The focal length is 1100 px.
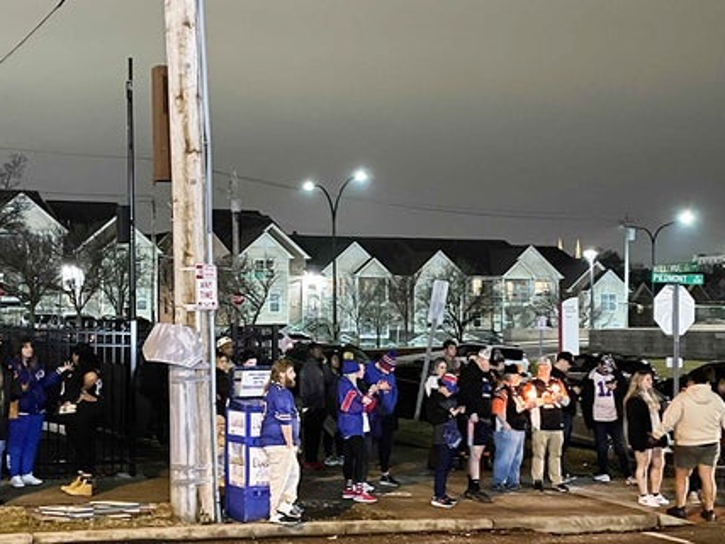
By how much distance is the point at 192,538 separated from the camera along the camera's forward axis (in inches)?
417

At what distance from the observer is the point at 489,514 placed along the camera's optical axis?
492 inches

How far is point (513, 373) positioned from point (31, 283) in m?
41.7

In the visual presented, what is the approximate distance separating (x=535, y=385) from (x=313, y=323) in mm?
54609

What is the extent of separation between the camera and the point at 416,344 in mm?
73365

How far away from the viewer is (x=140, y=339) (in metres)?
17.2

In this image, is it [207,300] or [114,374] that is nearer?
[207,300]

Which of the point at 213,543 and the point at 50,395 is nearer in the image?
the point at 213,543

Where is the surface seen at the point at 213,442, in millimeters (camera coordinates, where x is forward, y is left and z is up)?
(10991, 1496, -1710)

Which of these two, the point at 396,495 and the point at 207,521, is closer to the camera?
the point at 207,521

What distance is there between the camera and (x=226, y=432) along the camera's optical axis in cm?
1133

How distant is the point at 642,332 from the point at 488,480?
41491 mm

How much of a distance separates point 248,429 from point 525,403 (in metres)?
4.59

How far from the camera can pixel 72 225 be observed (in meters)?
63.6

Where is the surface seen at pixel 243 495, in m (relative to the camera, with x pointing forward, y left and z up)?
(11.05, 1.19, -2.25)

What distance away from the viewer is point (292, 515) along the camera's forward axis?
11228 mm

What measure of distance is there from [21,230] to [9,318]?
822 centimetres

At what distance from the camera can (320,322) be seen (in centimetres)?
6866

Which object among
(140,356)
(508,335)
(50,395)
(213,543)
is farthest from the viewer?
(508,335)

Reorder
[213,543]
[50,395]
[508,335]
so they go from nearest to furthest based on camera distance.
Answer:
[213,543]
[50,395]
[508,335]

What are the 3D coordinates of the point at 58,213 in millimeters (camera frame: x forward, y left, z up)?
(74905, 20914, 4037)

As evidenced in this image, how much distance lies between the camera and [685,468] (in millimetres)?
13206

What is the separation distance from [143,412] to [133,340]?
9.48ft
